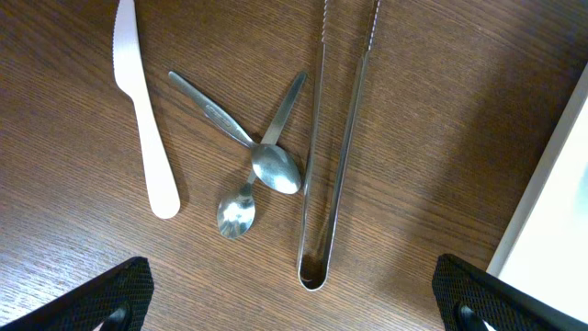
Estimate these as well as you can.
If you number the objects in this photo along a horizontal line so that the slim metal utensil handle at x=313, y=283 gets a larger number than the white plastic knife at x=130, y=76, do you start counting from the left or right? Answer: Left.
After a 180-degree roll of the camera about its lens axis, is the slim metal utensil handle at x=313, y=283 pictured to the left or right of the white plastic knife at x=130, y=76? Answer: Left.
